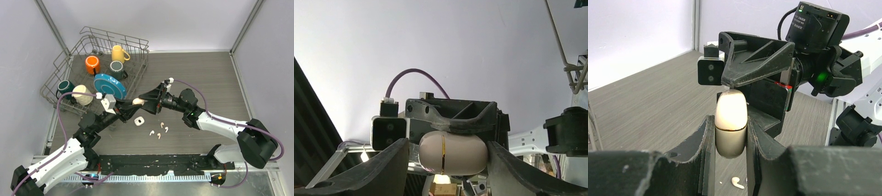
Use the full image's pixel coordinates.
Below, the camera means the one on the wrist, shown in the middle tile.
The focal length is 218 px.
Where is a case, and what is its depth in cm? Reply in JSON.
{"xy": [461, 154], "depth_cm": 12.7}
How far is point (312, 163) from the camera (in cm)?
220.1
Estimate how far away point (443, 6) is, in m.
0.595
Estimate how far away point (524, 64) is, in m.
0.664
